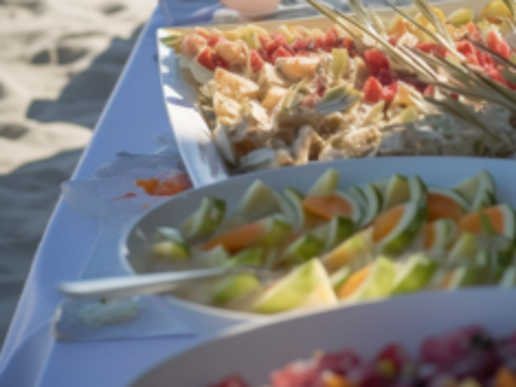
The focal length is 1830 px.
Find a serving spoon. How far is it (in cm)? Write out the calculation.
Position in the image: (150, 282)
Opposite edges: (60, 291), (273, 273)
Span in the image = √((273 - 60)² + (291 - 273)²) = 214 px
Real span ≈ 19.7 cm
Distance = focal length × real span / span in the image = 1830 × 19.7 / 214 = 168.5 cm
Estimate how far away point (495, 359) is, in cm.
157.7
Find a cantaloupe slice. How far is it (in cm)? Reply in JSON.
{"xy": [495, 223], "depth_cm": 185.0}
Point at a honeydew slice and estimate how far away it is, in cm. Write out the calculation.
Position in the image: (253, 234)
Opposite edges: (203, 247), (290, 227)
Span in the image = √((290 - 203)² + (247 - 227)²) = 89 px
Real span ≈ 9.2 cm
Distance = focal length × real span / span in the image = 1830 × 9.2 / 89 = 189.2 cm
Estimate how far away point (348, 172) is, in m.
1.96
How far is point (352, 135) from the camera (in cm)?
209.2
